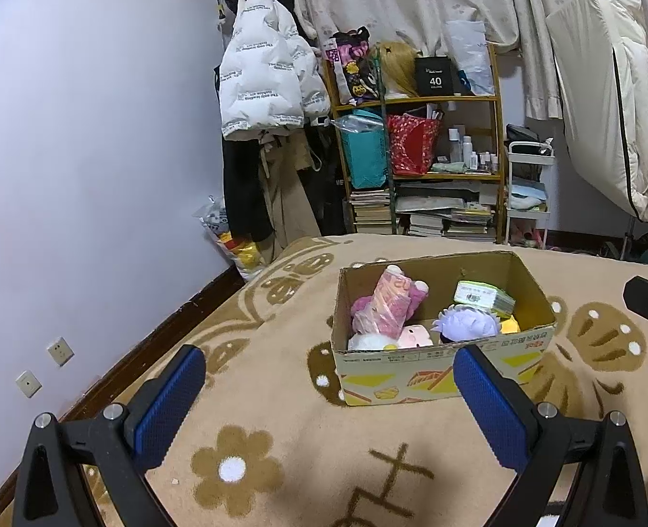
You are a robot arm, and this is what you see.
the wooden shelf at 462,177 or the green tissue pack at 483,297 farther away: The wooden shelf.
camera depth of the pink plush at 389,306: 0.328 metres.
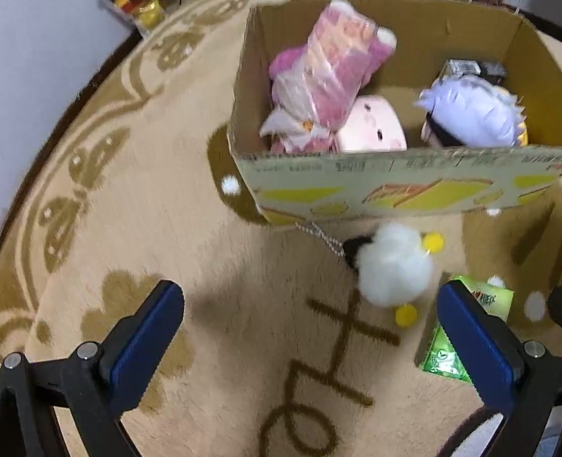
the open cardboard box at 416,188 or the beige patterned rug at 214,370 farther away: The beige patterned rug.
camera depth of the surface at 261,126: 0.221 metres.
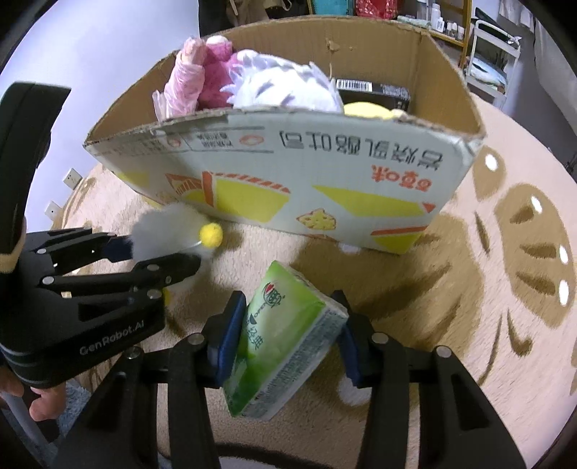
the black carton at 375,92 or the green tissue pack at 281,335 farther away: The black carton.
camera depth of the yellow plush at 367,109: 0.132 metres.
